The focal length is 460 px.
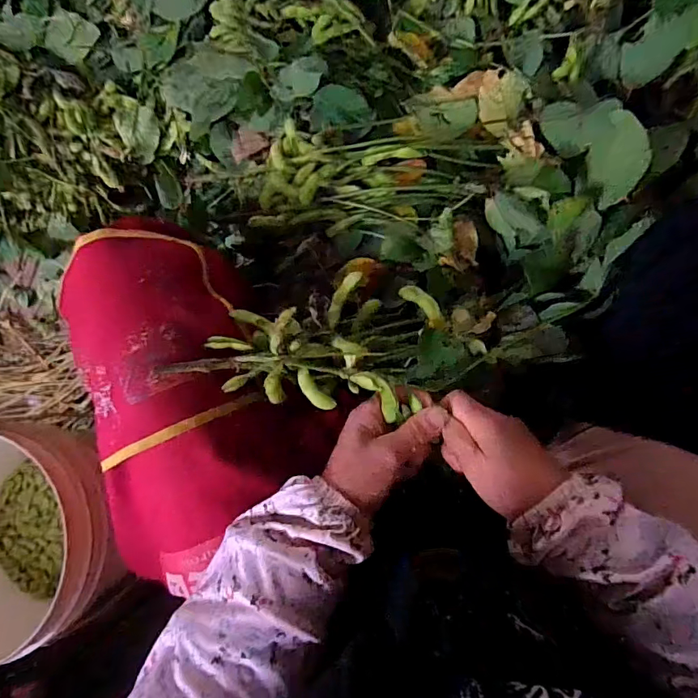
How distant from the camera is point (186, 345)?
1.142 feet

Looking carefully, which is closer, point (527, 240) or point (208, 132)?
point (527, 240)

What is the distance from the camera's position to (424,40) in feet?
1.700

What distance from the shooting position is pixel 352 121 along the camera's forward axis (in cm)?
48.8

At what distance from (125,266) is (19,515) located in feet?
1.800

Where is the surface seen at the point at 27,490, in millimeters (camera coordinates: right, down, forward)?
(-477, 210, 678)

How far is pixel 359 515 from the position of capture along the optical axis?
0.310m

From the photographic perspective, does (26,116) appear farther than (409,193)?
Yes

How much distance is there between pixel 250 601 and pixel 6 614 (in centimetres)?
58.7

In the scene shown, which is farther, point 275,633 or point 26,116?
point 26,116

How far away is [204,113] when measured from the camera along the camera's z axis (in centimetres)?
52.6

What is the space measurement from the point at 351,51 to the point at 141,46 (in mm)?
272

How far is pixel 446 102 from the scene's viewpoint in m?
0.495

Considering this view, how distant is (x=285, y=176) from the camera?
1.522 ft

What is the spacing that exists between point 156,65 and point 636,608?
71.3cm

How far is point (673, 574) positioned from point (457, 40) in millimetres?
550

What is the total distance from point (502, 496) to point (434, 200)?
29.5 cm

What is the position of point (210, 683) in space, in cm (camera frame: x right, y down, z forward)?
(-8.1, 19.5, 26.6)

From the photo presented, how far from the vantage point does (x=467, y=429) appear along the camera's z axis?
32.6 cm

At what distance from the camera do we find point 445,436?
344mm

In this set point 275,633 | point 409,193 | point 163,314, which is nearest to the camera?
point 275,633

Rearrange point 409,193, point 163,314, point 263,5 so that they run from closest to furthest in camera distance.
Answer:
point 163,314 < point 409,193 < point 263,5

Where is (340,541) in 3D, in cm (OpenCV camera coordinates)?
(-0.5, 12.4, 29.5)
